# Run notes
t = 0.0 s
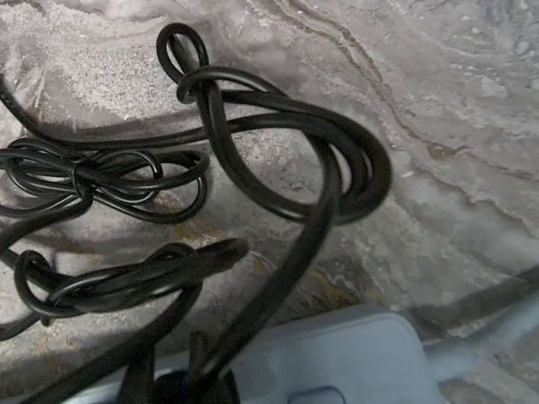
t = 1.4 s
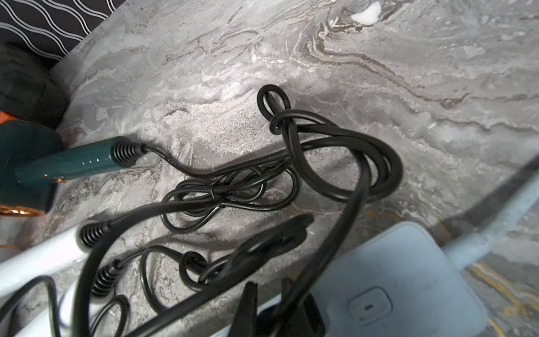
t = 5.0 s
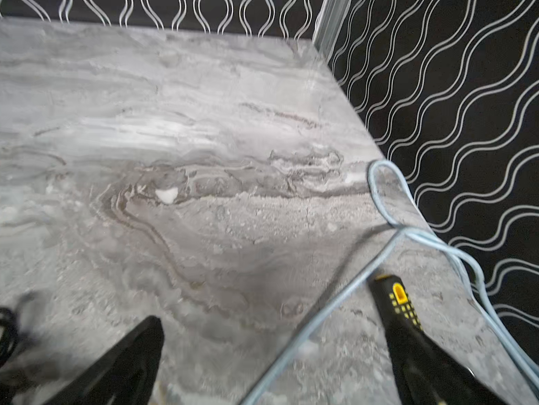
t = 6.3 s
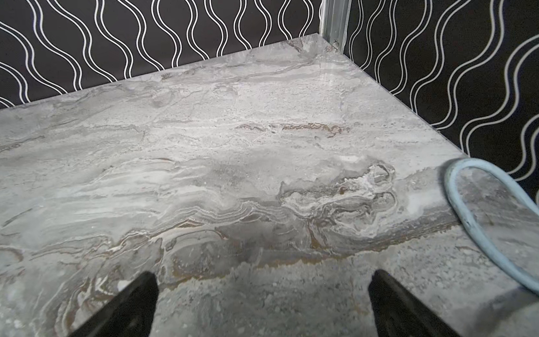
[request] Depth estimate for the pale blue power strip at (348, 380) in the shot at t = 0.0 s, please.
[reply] The pale blue power strip at (348, 380) in the shot at t = 0.0 s sits about 5.1 inches away.
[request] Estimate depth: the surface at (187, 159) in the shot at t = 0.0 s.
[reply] 6.3 inches.
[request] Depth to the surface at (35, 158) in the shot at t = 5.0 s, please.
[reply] Roughly 9.4 inches from the viewpoint.
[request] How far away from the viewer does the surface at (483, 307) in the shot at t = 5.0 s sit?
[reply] 9.8 inches from the camera.
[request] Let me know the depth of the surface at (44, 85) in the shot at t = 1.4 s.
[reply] Roughly 14.3 inches.
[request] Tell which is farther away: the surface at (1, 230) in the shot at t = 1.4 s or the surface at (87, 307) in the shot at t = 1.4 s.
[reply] The more distant is the surface at (1, 230) in the shot at t = 1.4 s.
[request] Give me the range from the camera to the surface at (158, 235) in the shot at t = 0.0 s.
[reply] That's 6.3 inches.
